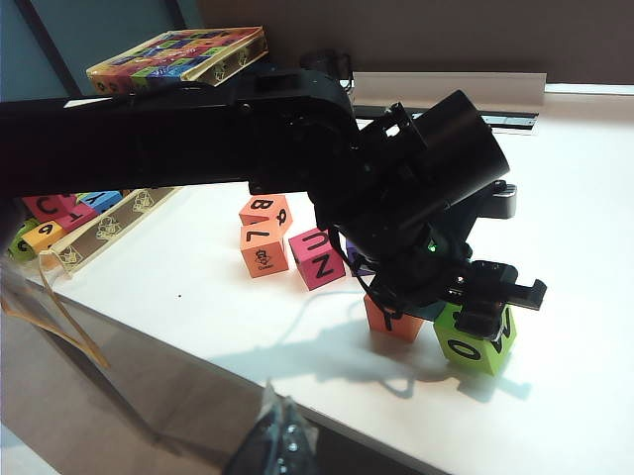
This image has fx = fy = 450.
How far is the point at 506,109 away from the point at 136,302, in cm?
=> approx. 67.3 cm
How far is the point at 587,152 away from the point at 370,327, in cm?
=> approx. 42.5 cm
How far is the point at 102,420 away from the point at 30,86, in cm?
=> approx. 189.6 cm
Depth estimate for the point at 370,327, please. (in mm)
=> approx. 481 mm
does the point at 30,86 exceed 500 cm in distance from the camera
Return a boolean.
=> false
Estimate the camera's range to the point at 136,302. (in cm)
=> approx. 60.3 cm
